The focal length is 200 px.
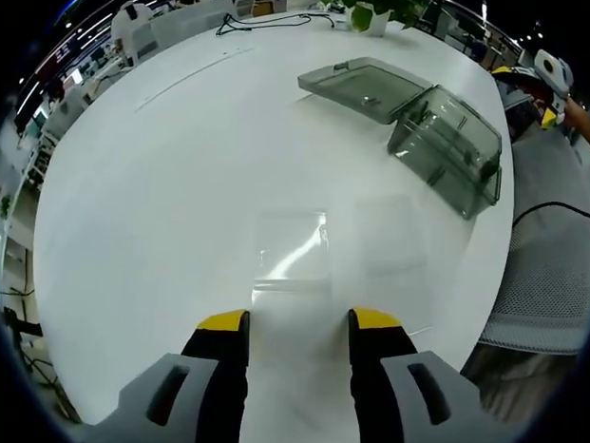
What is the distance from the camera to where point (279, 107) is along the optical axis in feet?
0.659

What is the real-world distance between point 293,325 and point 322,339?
2.2 centimetres

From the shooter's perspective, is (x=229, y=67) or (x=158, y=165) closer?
(x=158, y=165)

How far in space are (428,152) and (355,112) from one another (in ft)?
0.338

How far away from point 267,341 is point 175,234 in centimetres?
10.9

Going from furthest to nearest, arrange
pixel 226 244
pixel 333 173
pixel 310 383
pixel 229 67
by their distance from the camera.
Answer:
pixel 229 67 > pixel 333 173 > pixel 226 244 > pixel 310 383

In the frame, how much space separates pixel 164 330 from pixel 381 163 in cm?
23.2

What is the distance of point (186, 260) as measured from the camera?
0.134 m

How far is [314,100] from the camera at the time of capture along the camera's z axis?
0.679 ft

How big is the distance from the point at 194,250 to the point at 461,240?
8.96 inches

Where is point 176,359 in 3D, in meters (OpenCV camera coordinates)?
(-0.047, 0.055, 0.055)

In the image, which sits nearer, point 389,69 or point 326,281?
point 326,281

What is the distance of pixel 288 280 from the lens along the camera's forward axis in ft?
0.422

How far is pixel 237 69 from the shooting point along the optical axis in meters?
0.257

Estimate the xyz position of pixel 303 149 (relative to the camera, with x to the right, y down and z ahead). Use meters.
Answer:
(0.008, -0.065, 0.173)

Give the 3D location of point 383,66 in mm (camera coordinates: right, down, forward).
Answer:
(133, -236, 213)

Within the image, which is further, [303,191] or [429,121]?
[429,121]

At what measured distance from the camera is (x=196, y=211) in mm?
151

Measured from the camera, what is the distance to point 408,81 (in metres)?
0.199

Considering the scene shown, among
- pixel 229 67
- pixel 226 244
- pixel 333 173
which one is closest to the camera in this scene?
pixel 226 244

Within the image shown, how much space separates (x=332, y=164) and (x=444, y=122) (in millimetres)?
205

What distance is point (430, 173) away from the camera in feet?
0.477

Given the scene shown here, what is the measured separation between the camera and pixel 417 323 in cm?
11.2
